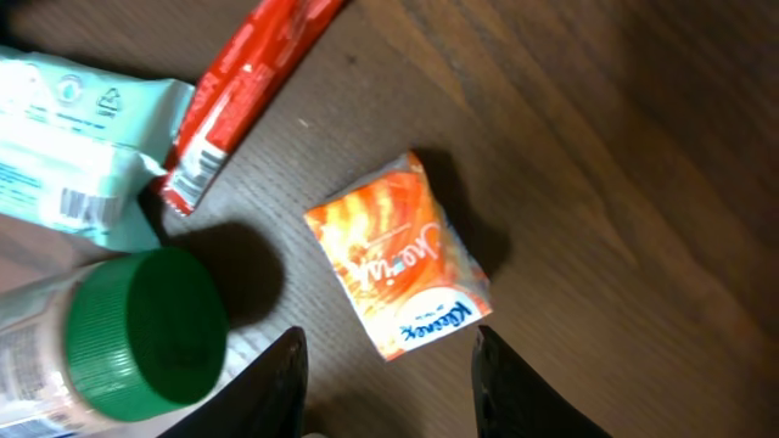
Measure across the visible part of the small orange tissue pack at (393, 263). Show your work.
Physical span ≈ 5.2 cm
Opposite edges: (344, 291), (454, 229)
Apparent span = √((454 - 344)² + (291 - 229)²) = 126 px
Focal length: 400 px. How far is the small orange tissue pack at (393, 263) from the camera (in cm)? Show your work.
Depth = focal length · physical span / apparent span = 400 · 5.2 / 126 = 16.5 cm
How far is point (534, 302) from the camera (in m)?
0.190
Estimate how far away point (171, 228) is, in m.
0.191
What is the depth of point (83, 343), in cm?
13.3
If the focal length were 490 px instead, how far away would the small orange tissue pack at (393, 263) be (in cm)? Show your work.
Depth = focal length · physical span / apparent span = 490 · 5.2 / 126 = 20.2 cm
